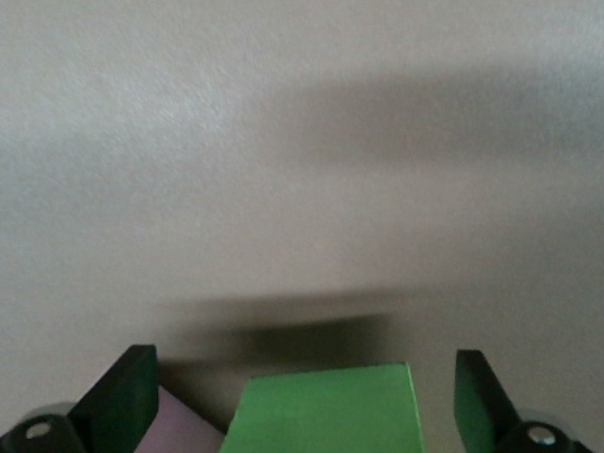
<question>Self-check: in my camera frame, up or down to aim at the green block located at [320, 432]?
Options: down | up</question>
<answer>down</answer>
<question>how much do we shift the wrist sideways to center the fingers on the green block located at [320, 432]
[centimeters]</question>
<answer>right 0.5 cm</answer>
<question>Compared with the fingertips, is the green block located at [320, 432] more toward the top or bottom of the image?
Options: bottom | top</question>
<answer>bottom</answer>
